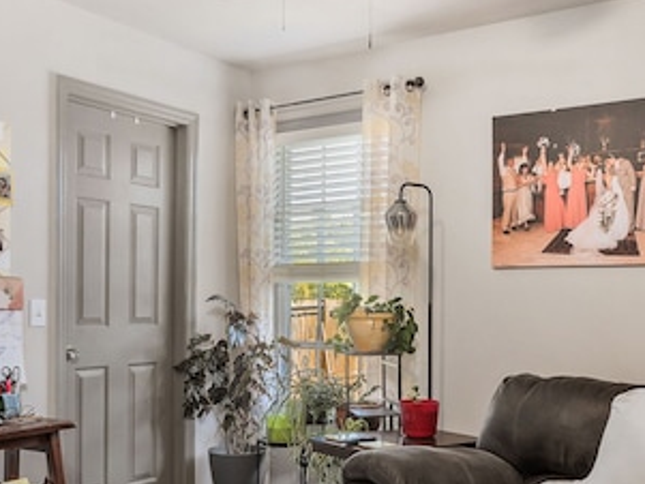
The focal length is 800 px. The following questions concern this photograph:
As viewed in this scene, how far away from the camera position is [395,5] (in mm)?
3624

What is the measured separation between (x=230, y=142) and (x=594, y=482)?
294cm

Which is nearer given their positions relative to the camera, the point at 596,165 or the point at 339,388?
the point at 596,165

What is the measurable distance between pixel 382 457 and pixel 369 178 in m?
1.81

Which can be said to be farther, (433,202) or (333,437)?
(433,202)

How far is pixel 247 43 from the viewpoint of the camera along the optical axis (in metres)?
4.26

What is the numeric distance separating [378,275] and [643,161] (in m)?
1.38

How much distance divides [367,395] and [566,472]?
1499 mm

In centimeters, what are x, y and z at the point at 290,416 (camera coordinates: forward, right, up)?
(425, -17, -93)

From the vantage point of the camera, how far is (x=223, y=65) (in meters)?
4.61

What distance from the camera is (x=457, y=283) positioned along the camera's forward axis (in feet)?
12.8

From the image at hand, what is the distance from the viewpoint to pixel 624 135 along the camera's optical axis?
11.2 feet

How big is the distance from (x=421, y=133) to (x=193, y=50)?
1305 mm

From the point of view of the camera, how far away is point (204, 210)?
175 inches

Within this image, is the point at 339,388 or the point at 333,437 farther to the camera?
the point at 339,388

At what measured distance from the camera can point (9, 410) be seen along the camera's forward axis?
125 inches

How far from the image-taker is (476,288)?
3.81 metres

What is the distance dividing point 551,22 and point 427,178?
0.93m

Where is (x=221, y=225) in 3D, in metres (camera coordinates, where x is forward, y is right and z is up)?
(4.55, -0.56, 0.08)

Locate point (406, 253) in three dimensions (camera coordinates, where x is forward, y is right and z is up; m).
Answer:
(3.99, 0.42, -0.06)

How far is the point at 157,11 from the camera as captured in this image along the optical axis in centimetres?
382
